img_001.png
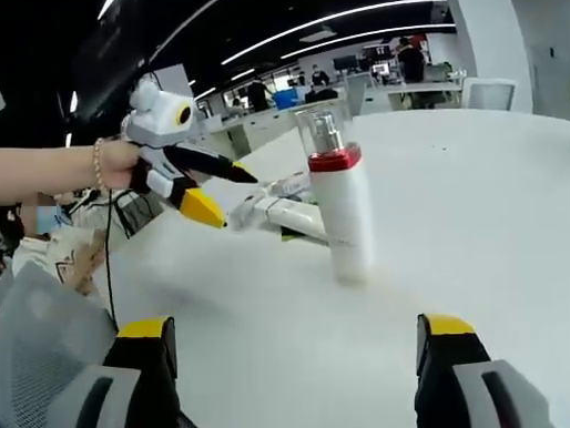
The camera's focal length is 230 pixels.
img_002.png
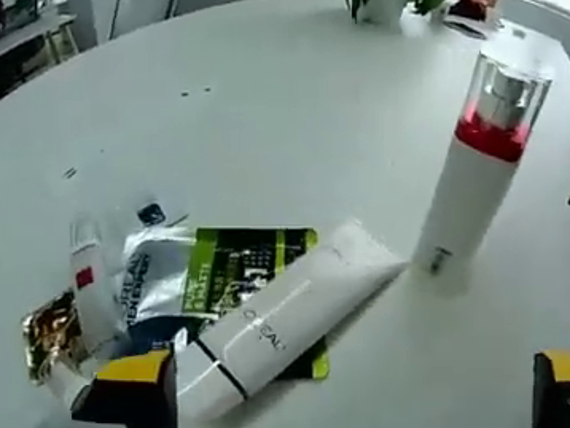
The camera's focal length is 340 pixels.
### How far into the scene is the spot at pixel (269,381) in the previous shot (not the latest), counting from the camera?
15.7 centimeters.

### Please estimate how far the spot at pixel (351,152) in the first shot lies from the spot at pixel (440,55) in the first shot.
644.4 centimeters.

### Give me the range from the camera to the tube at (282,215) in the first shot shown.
34.1 centimeters.

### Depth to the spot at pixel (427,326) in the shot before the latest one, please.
7.9 centimeters.

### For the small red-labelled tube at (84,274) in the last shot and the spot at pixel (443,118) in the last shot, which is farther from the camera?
The spot at pixel (443,118) in the last shot.

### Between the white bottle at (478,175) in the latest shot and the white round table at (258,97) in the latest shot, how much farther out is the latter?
29.4 centimeters.

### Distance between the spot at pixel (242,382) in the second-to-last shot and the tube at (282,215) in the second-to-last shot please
23.3 centimeters.

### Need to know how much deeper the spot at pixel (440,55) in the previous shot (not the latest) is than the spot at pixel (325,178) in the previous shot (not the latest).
358.4 centimeters.

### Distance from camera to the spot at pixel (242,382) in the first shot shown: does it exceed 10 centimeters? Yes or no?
Yes.

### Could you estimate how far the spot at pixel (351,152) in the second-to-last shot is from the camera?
16.9 centimeters.

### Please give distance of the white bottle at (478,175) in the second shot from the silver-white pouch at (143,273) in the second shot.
23.7 centimeters.

